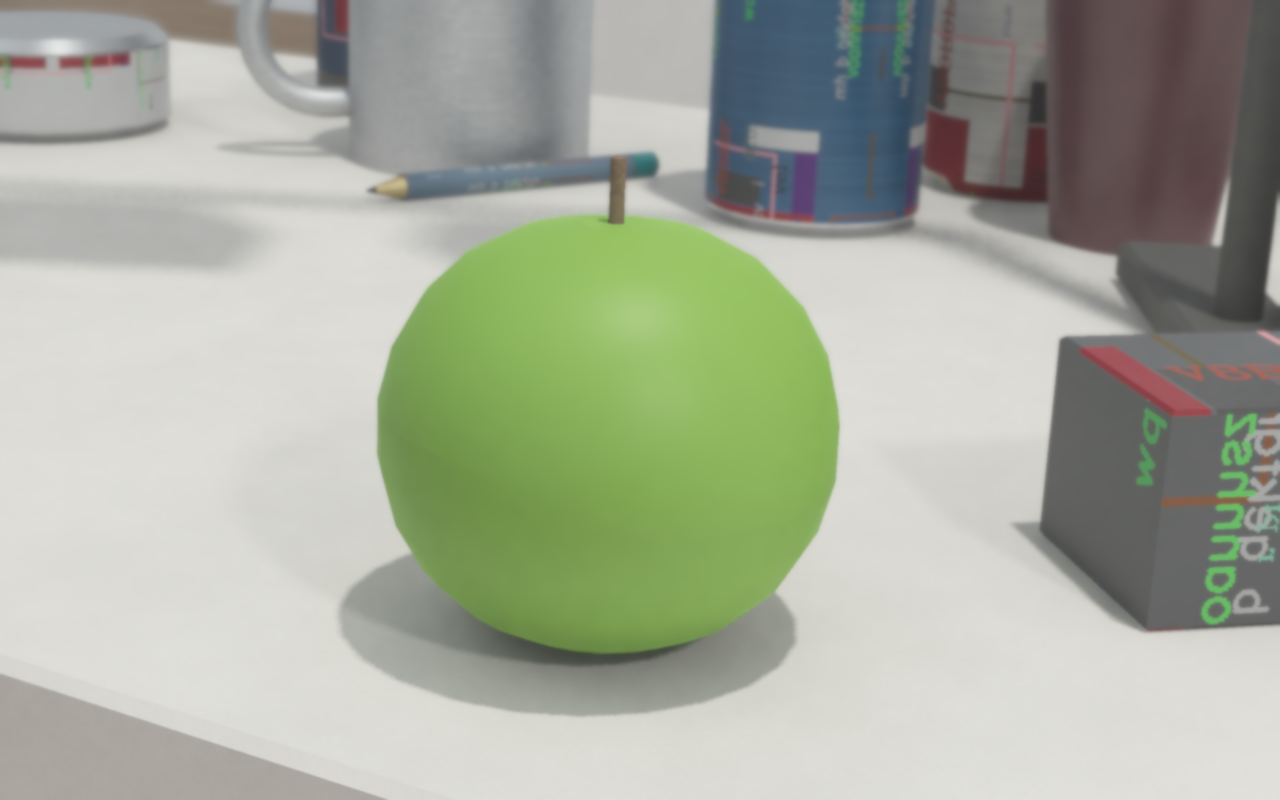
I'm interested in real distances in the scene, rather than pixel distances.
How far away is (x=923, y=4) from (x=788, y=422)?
33.2 centimetres

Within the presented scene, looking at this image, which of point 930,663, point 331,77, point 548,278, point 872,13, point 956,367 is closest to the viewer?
point 548,278

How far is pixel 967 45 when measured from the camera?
67.0cm

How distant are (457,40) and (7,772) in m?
0.381

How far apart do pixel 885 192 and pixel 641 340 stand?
1.092 ft

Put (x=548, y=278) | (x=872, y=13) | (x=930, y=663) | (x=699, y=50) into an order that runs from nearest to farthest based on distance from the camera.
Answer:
(x=548, y=278) < (x=930, y=663) < (x=872, y=13) < (x=699, y=50)

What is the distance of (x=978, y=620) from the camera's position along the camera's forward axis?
35.0 centimetres

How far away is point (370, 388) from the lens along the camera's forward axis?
0.460 metres

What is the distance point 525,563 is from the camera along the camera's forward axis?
11.90 inches

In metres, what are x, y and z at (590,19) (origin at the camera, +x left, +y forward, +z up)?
(0.016, 0.694, 0.126)

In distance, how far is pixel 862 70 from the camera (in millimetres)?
603

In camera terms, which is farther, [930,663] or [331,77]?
[331,77]

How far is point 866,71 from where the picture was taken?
0.603 m

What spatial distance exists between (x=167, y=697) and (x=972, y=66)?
42.9cm

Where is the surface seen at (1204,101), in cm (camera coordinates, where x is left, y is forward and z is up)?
(-16.0, 59.4, 8.5)

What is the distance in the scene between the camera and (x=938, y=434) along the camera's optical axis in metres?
0.445

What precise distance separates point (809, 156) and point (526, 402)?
0.327 m

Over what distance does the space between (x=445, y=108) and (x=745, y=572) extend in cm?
38.7

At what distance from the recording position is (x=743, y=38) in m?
0.610

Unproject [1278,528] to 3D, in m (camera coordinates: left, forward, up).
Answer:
(-0.106, 0.346, -0.021)

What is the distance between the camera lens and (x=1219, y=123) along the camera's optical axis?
1.967 ft

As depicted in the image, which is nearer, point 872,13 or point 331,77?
point 872,13

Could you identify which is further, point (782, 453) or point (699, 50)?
point (699, 50)
